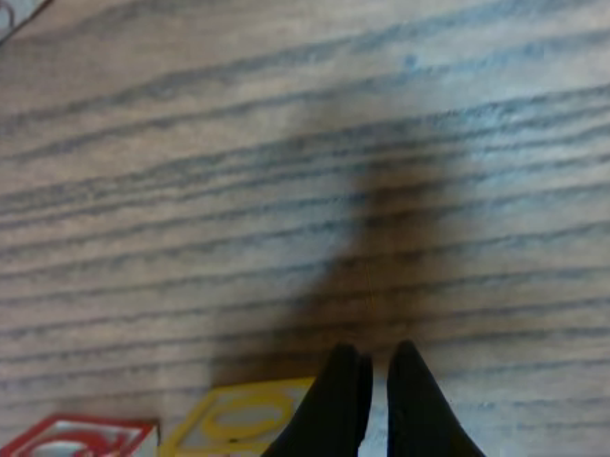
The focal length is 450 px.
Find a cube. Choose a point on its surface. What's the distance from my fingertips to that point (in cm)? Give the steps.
Where the fingertips would meet: pixel (359, 368), depth ≈ 9.5 cm
Cube: pixel (66, 435), depth ≈ 10.9 cm
Forward = object depth - fingertip depth = 10.9 - 9.5 = 1.4 cm
Right of the fingertips ≈ -7.2 cm
Down from the fingertips ≈ 2.2 cm
Straight-line distance = sqrt(forward^2 + right^2 + down^2) = sqrt(1.4^2 + (-7.2)^2 + 2.2^2) = 7.7 cm
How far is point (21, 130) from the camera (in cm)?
11.4
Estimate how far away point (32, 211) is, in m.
0.115
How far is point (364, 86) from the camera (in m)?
0.106
